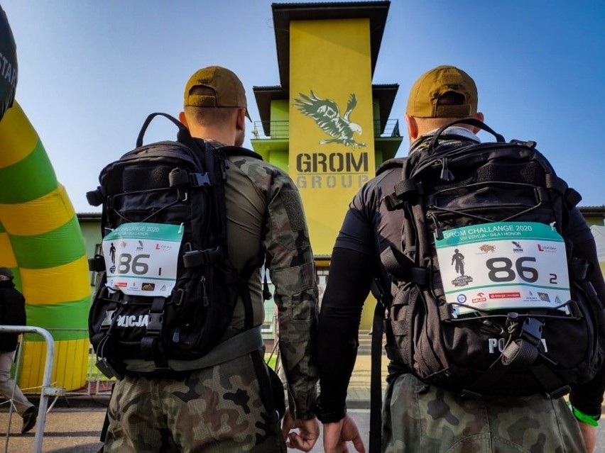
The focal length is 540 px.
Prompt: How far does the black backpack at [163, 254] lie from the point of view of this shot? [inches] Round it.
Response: 43 inches.

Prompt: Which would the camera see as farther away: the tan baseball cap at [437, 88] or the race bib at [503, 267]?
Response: The tan baseball cap.

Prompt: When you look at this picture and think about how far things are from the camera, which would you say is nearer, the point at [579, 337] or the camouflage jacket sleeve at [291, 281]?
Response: The point at [579, 337].

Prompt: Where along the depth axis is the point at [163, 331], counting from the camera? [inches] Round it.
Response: 42 inches.

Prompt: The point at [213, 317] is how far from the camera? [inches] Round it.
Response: 43 inches.

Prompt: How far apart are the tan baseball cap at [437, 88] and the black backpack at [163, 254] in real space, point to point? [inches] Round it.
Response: 27 inches.

